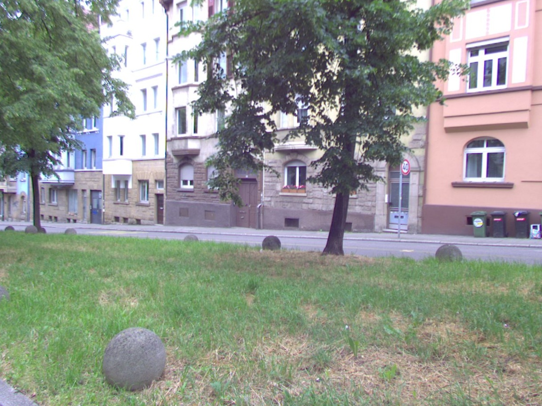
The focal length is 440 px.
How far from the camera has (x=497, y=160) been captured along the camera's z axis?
668 inches

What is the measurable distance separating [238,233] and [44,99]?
46.8ft

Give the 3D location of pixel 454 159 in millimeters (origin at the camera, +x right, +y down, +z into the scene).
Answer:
(7098, -1655, 17354)

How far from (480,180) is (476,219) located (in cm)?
168

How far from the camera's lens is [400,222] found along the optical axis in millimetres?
19235

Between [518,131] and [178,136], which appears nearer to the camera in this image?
[518,131]

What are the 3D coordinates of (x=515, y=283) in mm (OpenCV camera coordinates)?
(3212, 1034, 5900)

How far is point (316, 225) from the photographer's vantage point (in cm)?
2163

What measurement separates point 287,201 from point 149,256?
13598 millimetres

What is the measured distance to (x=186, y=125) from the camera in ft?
90.5

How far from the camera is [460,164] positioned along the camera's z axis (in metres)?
17.2

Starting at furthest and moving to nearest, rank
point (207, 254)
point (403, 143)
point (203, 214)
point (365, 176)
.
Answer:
point (203, 214) → point (207, 254) → point (365, 176) → point (403, 143)

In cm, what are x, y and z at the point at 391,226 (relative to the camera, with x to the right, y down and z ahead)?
(525, 100, 1944)

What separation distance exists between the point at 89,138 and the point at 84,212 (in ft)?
20.8

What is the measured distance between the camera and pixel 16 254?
11.1m

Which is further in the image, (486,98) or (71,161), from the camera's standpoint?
(71,161)

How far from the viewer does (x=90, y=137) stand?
122 ft

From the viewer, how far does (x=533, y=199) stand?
614 inches

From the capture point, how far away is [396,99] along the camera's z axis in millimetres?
7319

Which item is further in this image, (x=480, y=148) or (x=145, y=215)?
(x=145, y=215)

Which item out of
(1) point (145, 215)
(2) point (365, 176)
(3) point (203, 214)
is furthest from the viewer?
(1) point (145, 215)

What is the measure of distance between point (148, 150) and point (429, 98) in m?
26.5

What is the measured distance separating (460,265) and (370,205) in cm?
1231
